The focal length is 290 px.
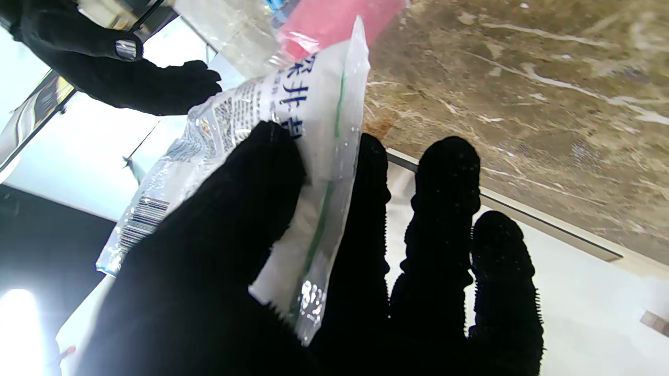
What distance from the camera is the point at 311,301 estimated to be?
0.10 m

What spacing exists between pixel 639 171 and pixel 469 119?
0.540 feet

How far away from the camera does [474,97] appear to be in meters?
0.31

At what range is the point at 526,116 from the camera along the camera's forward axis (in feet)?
0.93

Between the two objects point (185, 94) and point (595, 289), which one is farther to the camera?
point (595, 289)

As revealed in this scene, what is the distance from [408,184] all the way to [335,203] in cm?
60.0

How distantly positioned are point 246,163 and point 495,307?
102mm

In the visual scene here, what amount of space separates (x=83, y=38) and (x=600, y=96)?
406 millimetres

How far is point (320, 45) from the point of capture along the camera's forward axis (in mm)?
204

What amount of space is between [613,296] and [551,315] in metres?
0.09

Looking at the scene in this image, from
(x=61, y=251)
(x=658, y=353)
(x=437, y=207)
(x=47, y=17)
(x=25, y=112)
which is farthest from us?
(x=61, y=251)

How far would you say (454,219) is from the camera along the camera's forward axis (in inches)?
4.13

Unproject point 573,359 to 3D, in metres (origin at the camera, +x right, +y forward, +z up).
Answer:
(0.340, 0.407, -0.242)

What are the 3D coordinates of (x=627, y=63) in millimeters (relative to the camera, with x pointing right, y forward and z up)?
(191, 184, 85)

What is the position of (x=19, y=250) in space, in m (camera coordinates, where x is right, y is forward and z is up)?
(-2.931, 2.565, -0.530)

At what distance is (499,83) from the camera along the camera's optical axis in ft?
0.88

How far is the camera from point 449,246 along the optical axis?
104mm

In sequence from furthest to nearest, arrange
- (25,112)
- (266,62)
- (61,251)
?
(61,251) > (25,112) > (266,62)

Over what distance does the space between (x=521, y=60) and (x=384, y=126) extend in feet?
0.98

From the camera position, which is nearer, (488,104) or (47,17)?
(47,17)

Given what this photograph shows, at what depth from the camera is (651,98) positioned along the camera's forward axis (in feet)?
0.63

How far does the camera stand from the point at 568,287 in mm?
448
